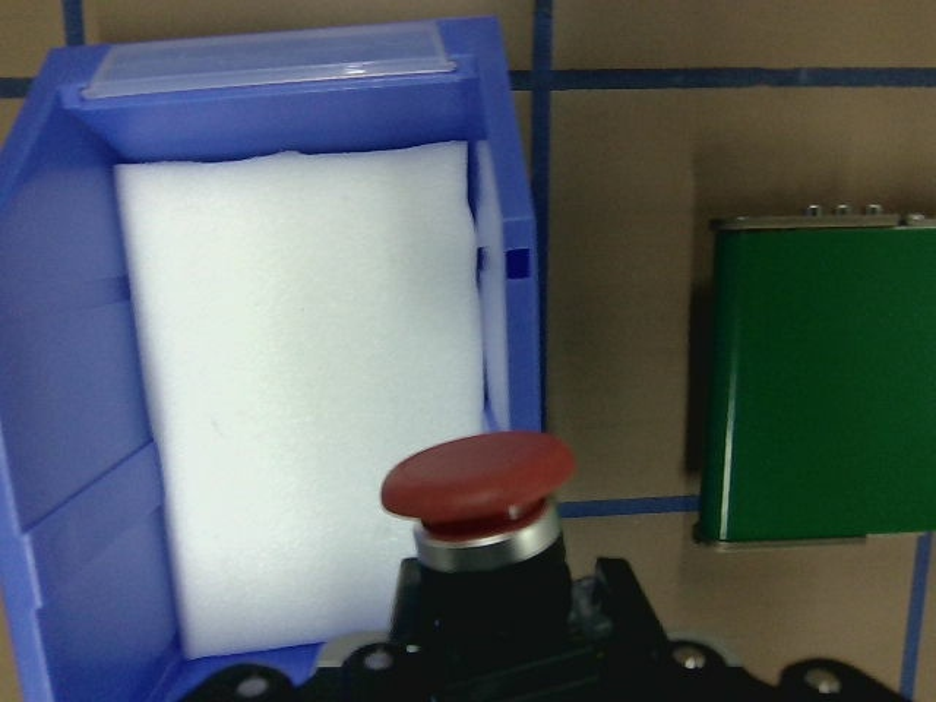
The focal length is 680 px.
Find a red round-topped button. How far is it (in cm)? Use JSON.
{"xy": [486, 481], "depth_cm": 14.7}
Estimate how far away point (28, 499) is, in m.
0.260
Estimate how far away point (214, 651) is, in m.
0.359
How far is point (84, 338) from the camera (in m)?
0.295
